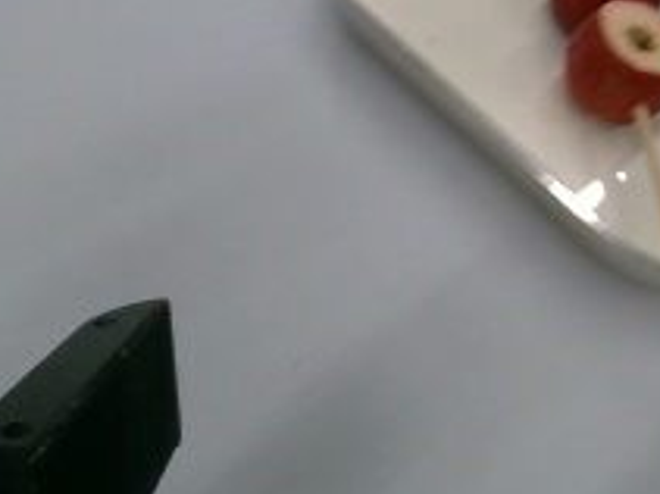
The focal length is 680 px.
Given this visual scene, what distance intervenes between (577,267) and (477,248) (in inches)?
0.99

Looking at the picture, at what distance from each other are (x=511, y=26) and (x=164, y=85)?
10.2cm

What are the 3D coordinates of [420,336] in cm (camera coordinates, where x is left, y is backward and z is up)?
(-2.1, -15.6, -2.1)

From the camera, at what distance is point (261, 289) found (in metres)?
0.162

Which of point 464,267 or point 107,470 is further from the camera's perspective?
point 464,267

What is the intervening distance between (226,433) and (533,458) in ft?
0.218

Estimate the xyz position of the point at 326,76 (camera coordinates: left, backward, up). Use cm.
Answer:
(0.1, -19.5, 4.8)

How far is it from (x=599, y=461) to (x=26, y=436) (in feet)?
0.397

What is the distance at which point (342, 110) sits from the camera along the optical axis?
18.9cm

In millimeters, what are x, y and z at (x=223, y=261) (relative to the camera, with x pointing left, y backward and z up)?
(25, -165, -4)

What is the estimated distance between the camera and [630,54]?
0.171m

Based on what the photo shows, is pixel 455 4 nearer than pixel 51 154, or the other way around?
pixel 51 154

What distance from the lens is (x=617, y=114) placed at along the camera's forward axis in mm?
180

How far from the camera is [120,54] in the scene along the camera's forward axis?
0.646ft

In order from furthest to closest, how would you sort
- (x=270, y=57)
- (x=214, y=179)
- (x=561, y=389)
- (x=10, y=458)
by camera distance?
(x=270, y=57) > (x=214, y=179) > (x=561, y=389) > (x=10, y=458)

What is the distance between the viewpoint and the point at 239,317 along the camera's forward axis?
15.8 centimetres

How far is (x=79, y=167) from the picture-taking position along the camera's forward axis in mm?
178

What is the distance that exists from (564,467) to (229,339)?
0.079 meters

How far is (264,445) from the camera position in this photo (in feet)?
0.469

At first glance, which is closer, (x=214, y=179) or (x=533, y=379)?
(x=533, y=379)

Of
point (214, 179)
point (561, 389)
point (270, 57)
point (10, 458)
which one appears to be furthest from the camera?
point (270, 57)

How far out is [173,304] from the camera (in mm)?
159
